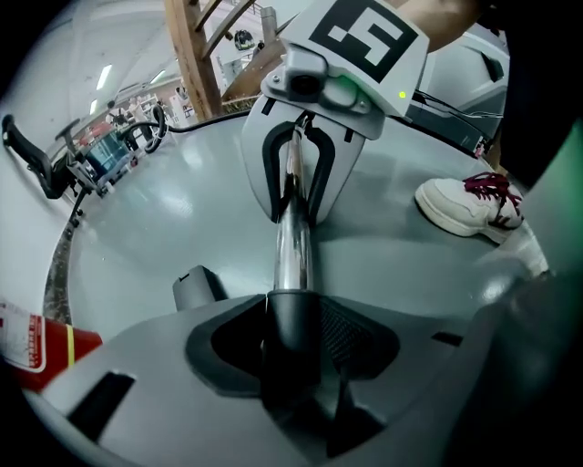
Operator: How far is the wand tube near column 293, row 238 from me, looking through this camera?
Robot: Approximately 4.5 inches.
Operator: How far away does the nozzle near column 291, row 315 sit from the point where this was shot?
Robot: It's roughly 3.3 inches from the lens.
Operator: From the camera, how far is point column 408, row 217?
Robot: Estimated at 6.9 inches.
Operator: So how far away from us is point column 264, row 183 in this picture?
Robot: That's 4.6 inches.
